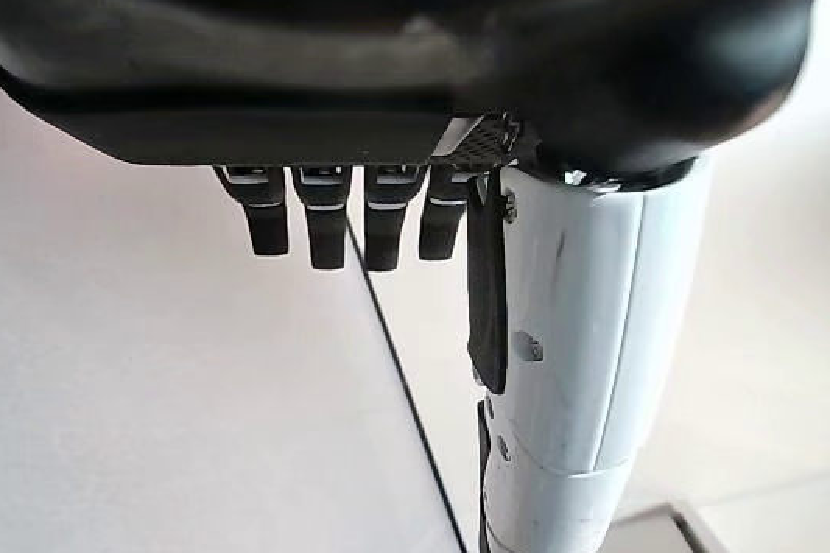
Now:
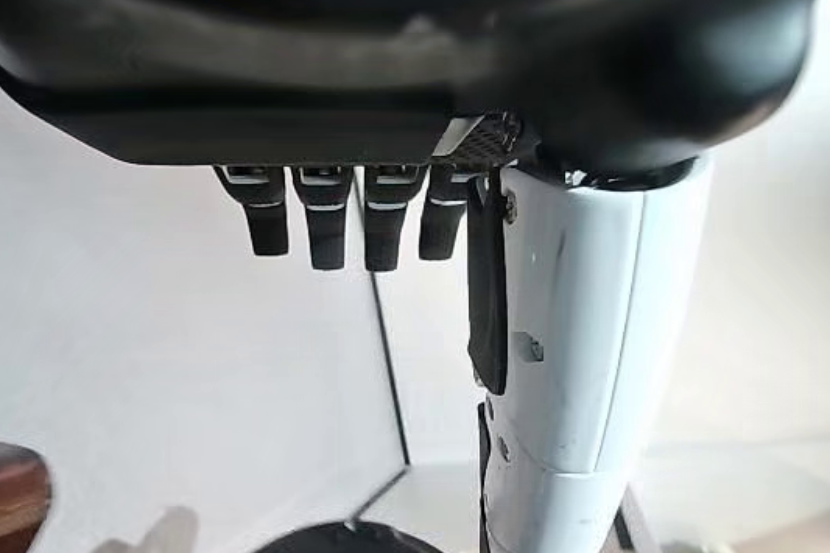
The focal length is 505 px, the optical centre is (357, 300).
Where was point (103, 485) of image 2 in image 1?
out of view
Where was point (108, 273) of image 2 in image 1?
[132, 397]
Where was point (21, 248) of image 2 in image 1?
[42, 386]
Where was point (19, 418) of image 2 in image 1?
out of view
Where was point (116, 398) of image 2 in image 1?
[152, 534]
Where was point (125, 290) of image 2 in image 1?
[151, 413]
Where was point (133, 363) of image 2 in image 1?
[166, 491]
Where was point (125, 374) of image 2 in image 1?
[159, 505]
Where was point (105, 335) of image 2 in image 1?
[135, 465]
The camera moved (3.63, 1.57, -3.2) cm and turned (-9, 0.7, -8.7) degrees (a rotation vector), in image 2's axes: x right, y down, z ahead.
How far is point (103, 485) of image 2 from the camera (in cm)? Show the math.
Same point in image 1: out of view, so can't triangulate
Depth ≈ 74.3 cm
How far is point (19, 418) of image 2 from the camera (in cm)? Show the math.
Same point in image 1: out of view, so can't triangulate
Depth ≈ 64.9 cm
